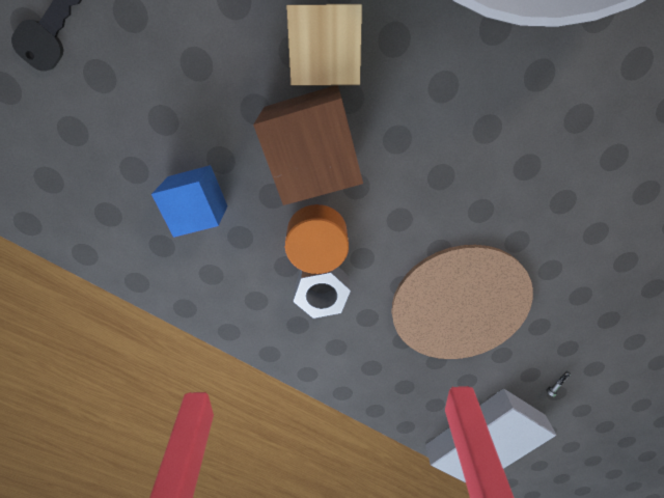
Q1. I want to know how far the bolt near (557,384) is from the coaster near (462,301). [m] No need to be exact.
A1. 0.12

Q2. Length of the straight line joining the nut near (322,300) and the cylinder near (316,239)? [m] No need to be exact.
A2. 0.05

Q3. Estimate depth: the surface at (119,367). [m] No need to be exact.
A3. 1.60

